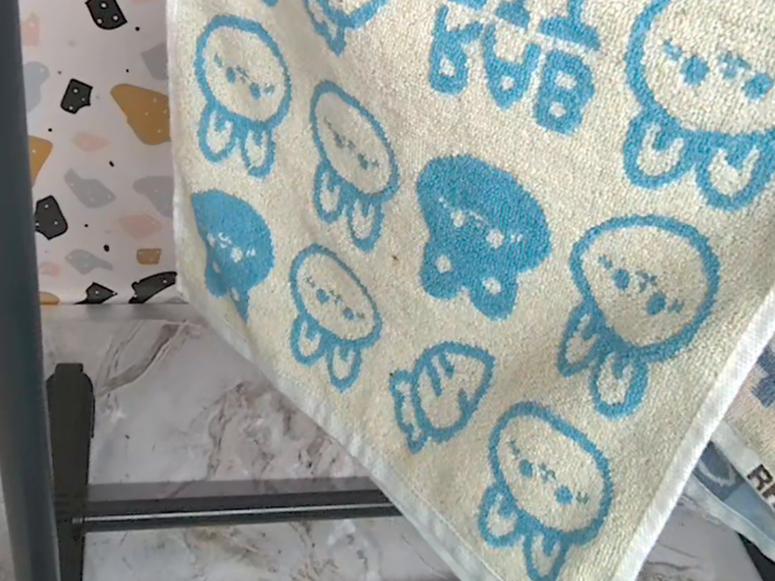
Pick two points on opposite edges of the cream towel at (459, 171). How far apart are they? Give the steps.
Real size ≈ 25.4 cm
Edge pixels: (169, 1), (761, 349)
Size in the image = √((761 - 169)² + (349 - 1)²) = 687 px
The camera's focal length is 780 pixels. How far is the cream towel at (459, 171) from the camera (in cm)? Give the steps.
Depth = focal length × real size / size in the image = 780 × 25.4 / 687 = 28.8 cm
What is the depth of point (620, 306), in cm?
24.3
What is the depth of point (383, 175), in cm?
29.9
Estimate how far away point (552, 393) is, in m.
0.270
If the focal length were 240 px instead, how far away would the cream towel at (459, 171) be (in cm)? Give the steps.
Depth = focal length × real size / size in the image = 240 × 25.4 / 687 = 8.9 cm
